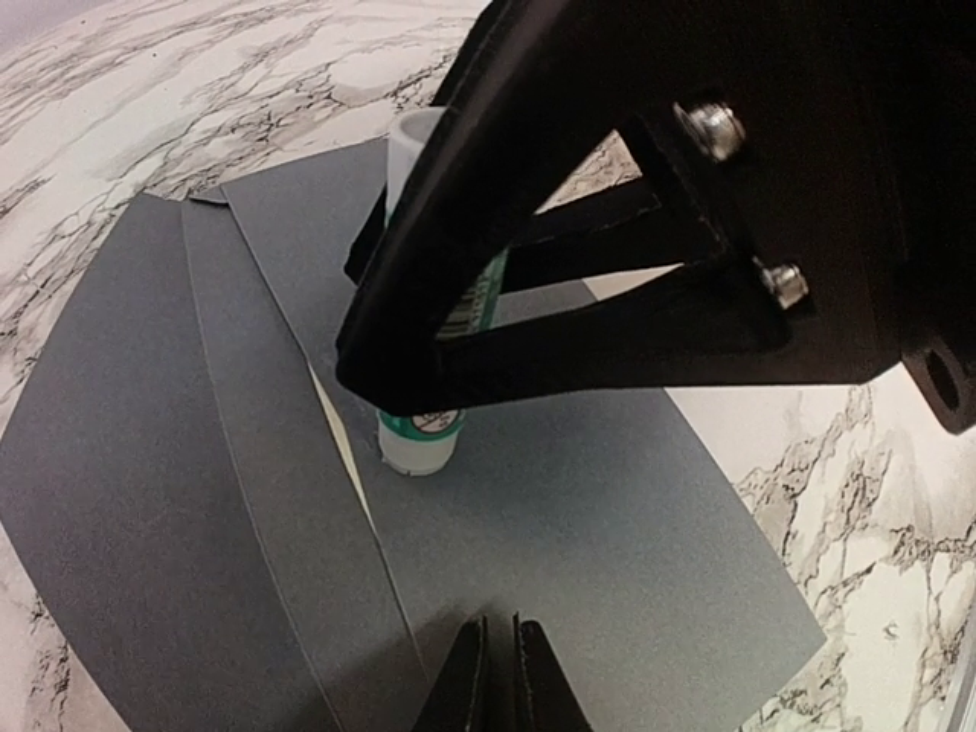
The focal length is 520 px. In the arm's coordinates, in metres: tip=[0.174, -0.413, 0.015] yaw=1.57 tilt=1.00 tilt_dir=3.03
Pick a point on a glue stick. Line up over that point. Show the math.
Glue stick: pixel (418, 443)
Spot straight below the gripper: (498, 645)
Gap right in the image ~ -0.018 m
Gap up in the image ~ 0.039 m
Image right, in the arm's axes = (cos(yaw), sin(yaw)) = (cos(1.57), sin(1.57)) = (0.001, 1.000)
Image up, in the arm's axes = (-sin(yaw), cos(yaw)) = (-1.000, 0.001)
Move = gap right * image right + gap up * image up = -0.018 * (0.001, 1.000) + 0.039 * (-1.000, 0.001) = (-0.039, -0.018) m
Target = tip + move = (0.174, -0.413) + (-0.039, -0.018) = (0.135, -0.431) m
Length of the move = sqrt((-0.039)**2 + (-0.018)**2) = 0.043 m
Lined up before the move (within 0.02 m)? 0.043 >= 0.02, so no
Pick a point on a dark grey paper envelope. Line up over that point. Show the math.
Dark grey paper envelope: pixel (581, 511)
Spot straight below the gripper: (498, 645)
Gap right in the image ~ 0.020 m
Gap up in the image ~ 0.030 m
Image right, in the arm's axes = (cos(yaw), sin(yaw)) = (cos(1.57), sin(1.57)) = (0.001, 1.000)
Image up, in the arm's axes = (-sin(yaw), cos(yaw)) = (-1.000, 0.001)
Move = gap right * image right + gap up * image up = 0.020 * (0.001, 1.000) + 0.030 * (-1.000, 0.001) = (-0.030, 0.020) m
Target = tip + move = (0.174, -0.413) + (-0.030, 0.020) = (0.144, -0.393) m
Length of the move = sqrt((-0.030)**2 + 0.020**2) = 0.036 m
Lined up before the move (within 0.02 m)? 0.036 >= 0.02, so no
